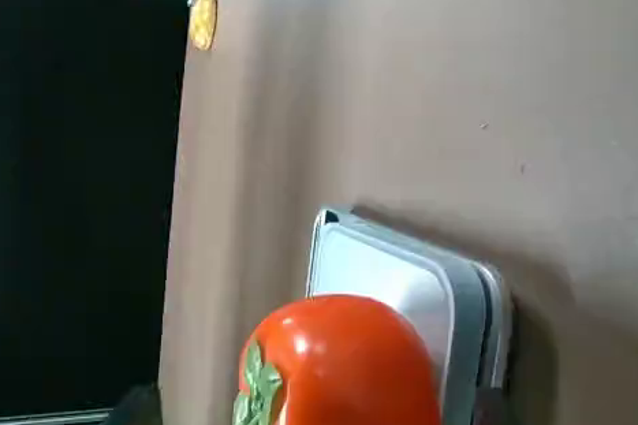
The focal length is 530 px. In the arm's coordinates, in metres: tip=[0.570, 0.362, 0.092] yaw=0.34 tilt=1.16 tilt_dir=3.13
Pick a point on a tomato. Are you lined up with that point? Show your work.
Tomato: pixel (339, 413)
Spot straight below the gripper: (359, 388)
Error right in the image ≈ -0.004 m
Error up in the image ≈ -0.007 m
Image right, in the arm's axes = (cos(yaw), sin(yaw)) = (cos(0.34), sin(0.34)) = (0.943, 0.333)
Image up, in the arm's axes = (-sin(yaw), cos(yaw)) = (-0.333, 0.943)
Move = error right × image right + error up × image up = -0.004 × (0.943, 0.333) + (-0.007) × (-0.333, 0.943) = (-0.001, -0.008) m
New position = tip + move = (0.570, 0.362) + (-0.001, -0.008) = (0.569, 0.354) m
Length of the move = √((-0.001)² + (-0.008)²) = 0.008 m
Lined up (within 0.02 m)? 0.008 < 0.02, so yes
